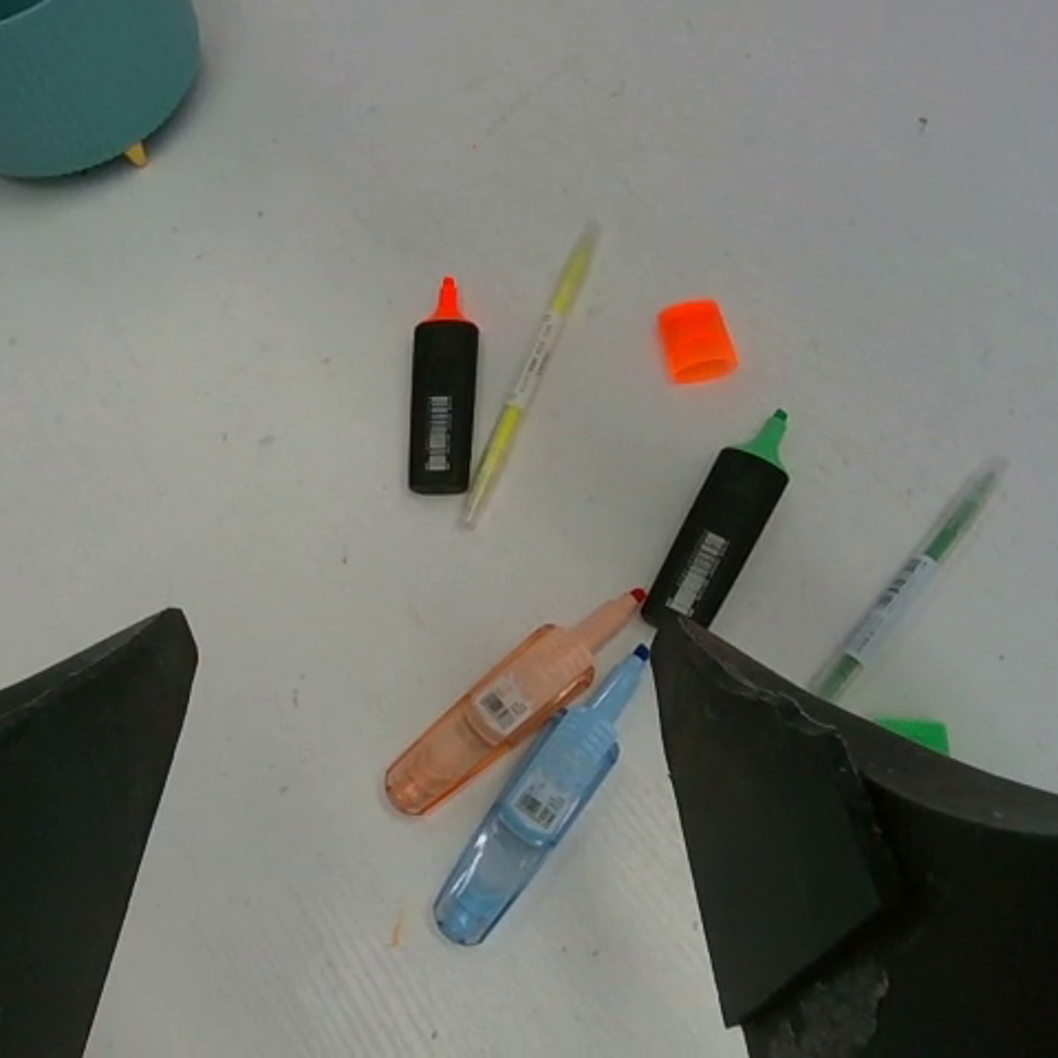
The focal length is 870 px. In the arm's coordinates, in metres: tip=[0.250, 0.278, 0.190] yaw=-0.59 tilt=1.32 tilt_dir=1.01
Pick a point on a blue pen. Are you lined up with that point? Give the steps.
Blue pen: pixel (571, 759)
Going straight down, the gripper lands at: (494, 791)
Gap right in the picture ≈ 0.028 m
Gap up in the picture ≈ 0.009 m
Picture right, in the arm's axes = (cos(yaw), sin(yaw)) = (cos(-0.59), sin(-0.59)) = (0.831, -0.556)
Picture up, in the arm's axes = (-sin(yaw), cos(yaw)) = (0.556, 0.831)
Move = gap right × picture right + gap up × picture up = 0.028 × (0.831, -0.556) + 0.009 × (0.556, 0.831) = (0.028, -0.008) m
Target = tip + move = (0.250, 0.278) + (0.028, -0.008) = (0.278, 0.270) m
Distance to move = √(0.028² + (-0.008)²) = 0.029 m
Lined up (within 0.02 m)? 0.029 ≥ 0.02, so no
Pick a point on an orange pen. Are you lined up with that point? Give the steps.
Orange pen: pixel (547, 671)
Going straight down, the gripper lands at: (494, 791)
Gap right in the picture ≈ 0.021 m
Gap up in the picture ≈ 0.039 m
Picture right, in the arm's axes = (cos(yaw), sin(yaw)) = (cos(-0.59), sin(-0.59)) = (0.831, -0.556)
Picture up, in the arm's axes = (-sin(yaw), cos(yaw)) = (0.556, 0.831)
Move = gap right × picture right + gap up × picture up = 0.021 × (0.831, -0.556) + 0.039 × (0.556, 0.831) = (0.039, 0.021) m
Target = tip + move = (0.250, 0.278) + (0.039, 0.021) = (0.289, 0.299) m
Distance to move = √(0.039² + 0.021²) = 0.044 m
Lined up (within 0.02 m)? 0.044 ≥ 0.02, so no
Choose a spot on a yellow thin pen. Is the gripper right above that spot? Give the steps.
Yellow thin pen: pixel (571, 281)
Going straight down, the gripper lands at: (494, 791)
Gap right in the picture ≈ 0.037 m
Gap up in the picture ≈ 0.213 m
Picture right, in the arm's axes = (cos(yaw), sin(yaw)) = (cos(-0.59), sin(-0.59)) = (0.831, -0.556)
Picture up, in the arm's axes = (-sin(yaw), cos(yaw)) = (0.556, 0.831)
Move = gap right × picture right + gap up × picture up = 0.037 × (0.831, -0.556) + 0.213 × (0.556, 0.831) = (0.149, 0.156) m
Target = tip + move = (0.250, 0.278) + (0.149, 0.156) = (0.399, 0.434) m
Distance to move = √(0.149² + 0.156²) = 0.216 m
Lined up (within 0.02 m)? 0.216 ≥ 0.02, so no
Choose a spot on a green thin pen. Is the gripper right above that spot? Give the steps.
Green thin pen: pixel (957, 519)
Going straight down, the gripper lands at: (494, 791)
Gap right in the picture ≈ 0.174 m
Gap up in the picture ≈ 0.096 m
Picture right, in the arm's axes = (cos(yaw), sin(yaw)) = (cos(-0.59), sin(-0.59)) = (0.831, -0.556)
Picture up, in the arm's axes = (-sin(yaw), cos(yaw)) = (0.556, 0.831)
Move = gap right × picture right + gap up × picture up = 0.174 × (0.831, -0.556) + 0.096 × (0.556, 0.831) = (0.198, -0.017) m
Target = tip + move = (0.250, 0.278) + (0.198, -0.017) = (0.448, 0.261) m
Distance to move = √(0.198² + (-0.017)²) = 0.199 m
Lined up (within 0.02 m)? 0.199 ≥ 0.02, so no
